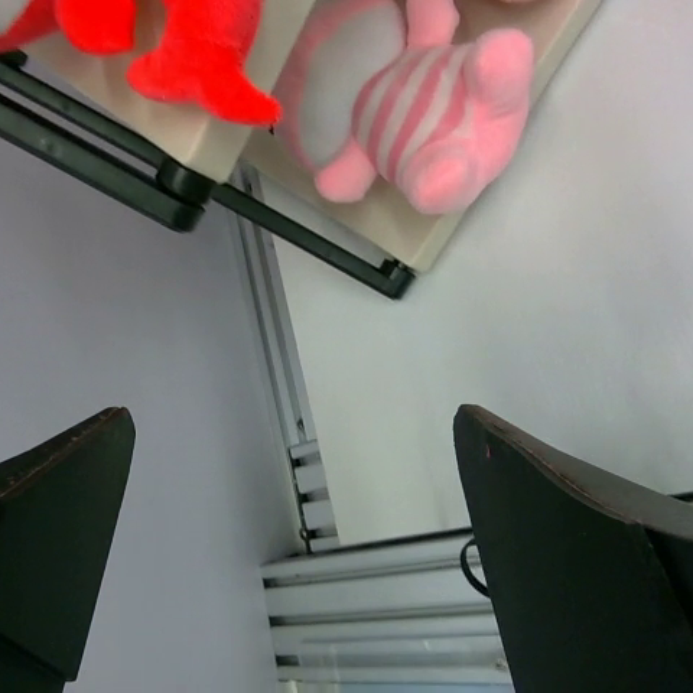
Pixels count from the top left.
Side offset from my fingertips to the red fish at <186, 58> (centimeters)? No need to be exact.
Left: 4 cm.

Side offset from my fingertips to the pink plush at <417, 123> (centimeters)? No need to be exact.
Right: 7 cm.

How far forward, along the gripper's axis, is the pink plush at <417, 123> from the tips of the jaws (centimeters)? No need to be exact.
21 cm.

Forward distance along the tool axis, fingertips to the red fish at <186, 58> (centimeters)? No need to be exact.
11 cm.

